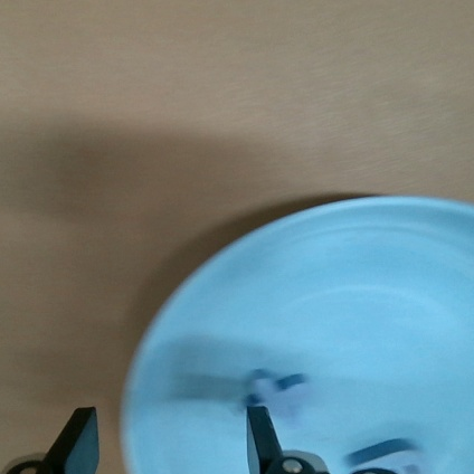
**Do you know how far the fingertips are from the blue plate @ (387, 323)?**
The fingertips are 9.9 cm from the blue plate @ (387, 323).

